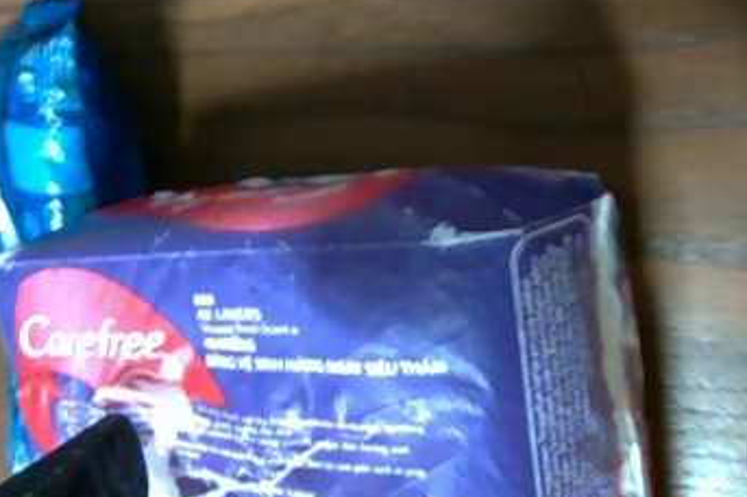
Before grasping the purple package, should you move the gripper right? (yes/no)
no

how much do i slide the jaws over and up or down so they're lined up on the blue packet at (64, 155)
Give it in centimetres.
8.9 centimetres left and 1.1 centimetres up

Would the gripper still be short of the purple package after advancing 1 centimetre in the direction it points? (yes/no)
yes

